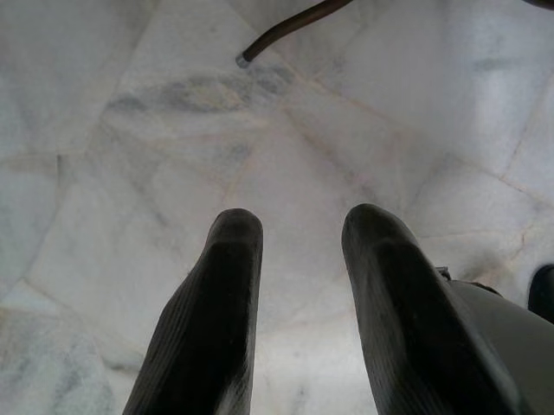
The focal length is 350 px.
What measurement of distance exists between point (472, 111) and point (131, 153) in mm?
648

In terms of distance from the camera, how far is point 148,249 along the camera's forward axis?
0.702 m

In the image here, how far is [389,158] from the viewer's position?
24.95 inches

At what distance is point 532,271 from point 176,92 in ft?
2.394

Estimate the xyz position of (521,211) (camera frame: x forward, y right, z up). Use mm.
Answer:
(603, 415, -8)

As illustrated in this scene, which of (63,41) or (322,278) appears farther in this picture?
(63,41)

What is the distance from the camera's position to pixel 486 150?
0.612m

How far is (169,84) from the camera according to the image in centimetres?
69.9

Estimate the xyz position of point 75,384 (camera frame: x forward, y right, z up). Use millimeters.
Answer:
(722, -422, -367)

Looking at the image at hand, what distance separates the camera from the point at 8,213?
2.487 feet

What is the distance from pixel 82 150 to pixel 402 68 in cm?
65.3

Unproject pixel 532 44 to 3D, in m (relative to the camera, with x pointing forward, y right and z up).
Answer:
(0.605, 0.435, 0.280)

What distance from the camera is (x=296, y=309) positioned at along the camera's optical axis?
0.653 metres

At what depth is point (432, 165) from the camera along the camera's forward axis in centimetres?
62.3

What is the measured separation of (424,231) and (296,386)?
1.211 ft

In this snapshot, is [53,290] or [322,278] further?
[53,290]

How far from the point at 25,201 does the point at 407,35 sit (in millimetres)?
839

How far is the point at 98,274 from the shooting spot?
718mm

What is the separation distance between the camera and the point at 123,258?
27.94 inches

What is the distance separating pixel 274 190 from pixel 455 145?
0.332 meters

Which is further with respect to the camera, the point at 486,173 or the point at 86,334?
the point at 86,334
